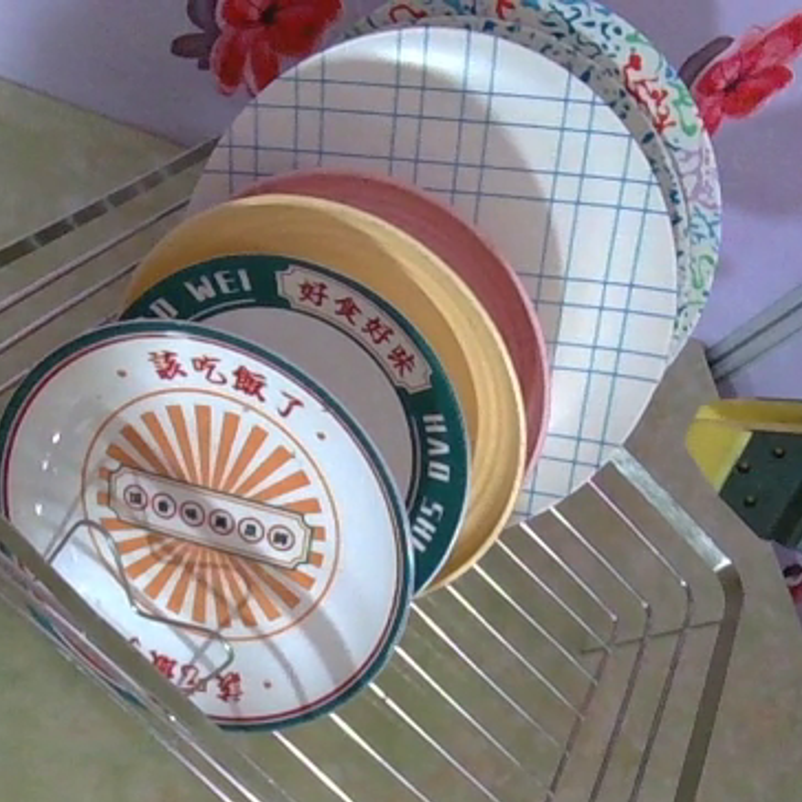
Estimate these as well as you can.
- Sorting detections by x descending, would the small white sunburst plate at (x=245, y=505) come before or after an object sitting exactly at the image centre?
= after
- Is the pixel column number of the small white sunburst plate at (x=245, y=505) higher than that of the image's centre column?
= no
